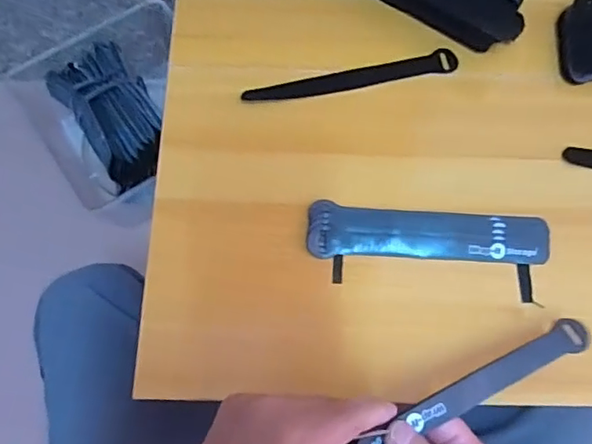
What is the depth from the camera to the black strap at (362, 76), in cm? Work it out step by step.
Opposite edges: (240, 97), (457, 58)
Real size parallel to the image plane ≈ 20.1 cm
Apparent size = √((457 − 240)² + (97 − 58)²) = 220 px
Focal length ≈ 530 px
Depth = focal length × real size ÷ apparent size = 530 × 20.1 ÷ 220 = 48.4 cm
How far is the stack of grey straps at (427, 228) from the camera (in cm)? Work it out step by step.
Opposite edges: (306, 228), (549, 236)
Real size parallel to the image plane ≈ 20.4 cm
Apparent size = √((549 − 306)² + (236 − 228)²) = 243 px
Depth = focal length × real size ÷ apparent size = 530 × 20.4 ÷ 243 = 44.5 cm
